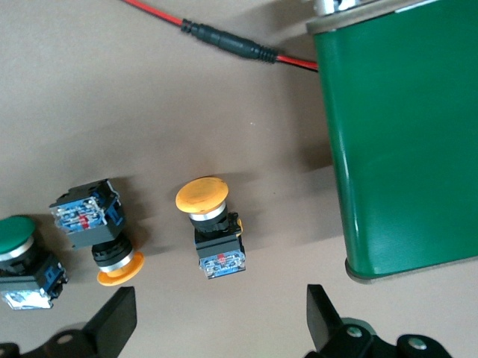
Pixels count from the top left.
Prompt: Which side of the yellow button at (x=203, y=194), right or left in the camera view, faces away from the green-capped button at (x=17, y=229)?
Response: Right.

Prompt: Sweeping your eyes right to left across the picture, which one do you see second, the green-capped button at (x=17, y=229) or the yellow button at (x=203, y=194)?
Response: The green-capped button.

